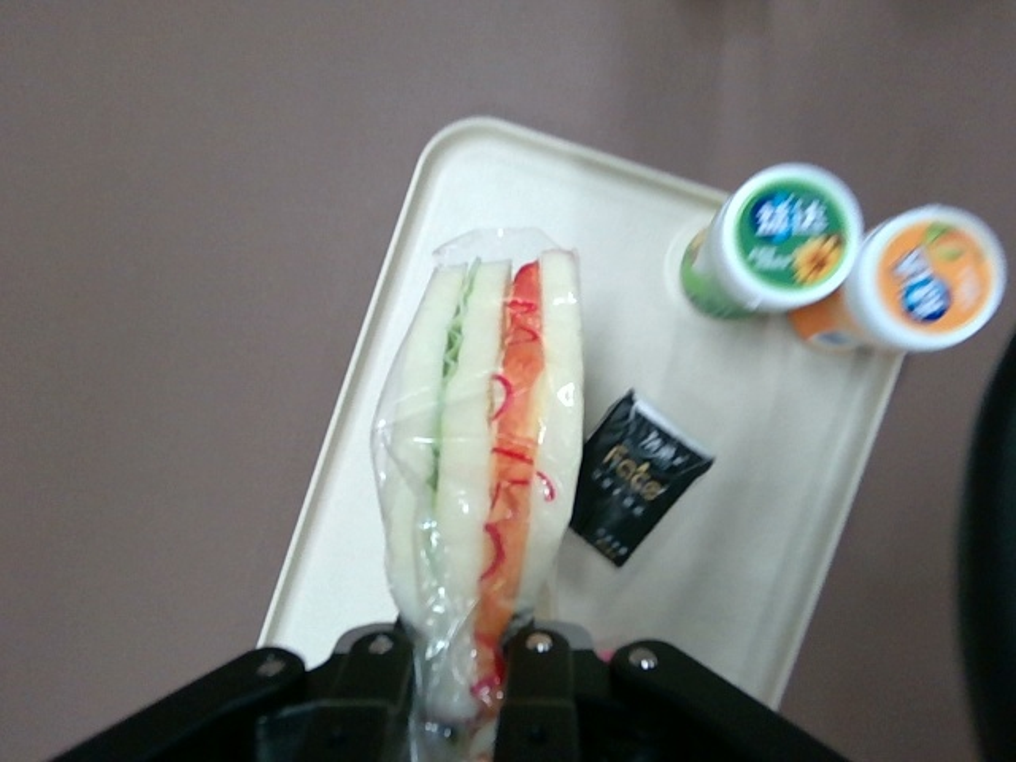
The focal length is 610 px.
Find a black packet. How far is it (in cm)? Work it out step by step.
Location: (640, 477)
Opposite edges: (577, 535), (669, 427)
Size in pixels = sqrt((669 - 577)^2 + (535 - 427)^2) = 142 px
Actual size ≈ 6.8 cm
Distance = focal length * actual size / size in pixels = 610 * 6.8 / 142 = 29.2 cm
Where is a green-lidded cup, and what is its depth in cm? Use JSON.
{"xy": [772, 237], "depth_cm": 23.5}
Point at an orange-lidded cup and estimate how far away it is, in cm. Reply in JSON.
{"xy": [905, 277], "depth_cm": 23.3}
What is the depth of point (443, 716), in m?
0.12
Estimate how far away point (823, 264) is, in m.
0.23
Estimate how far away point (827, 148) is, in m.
0.32
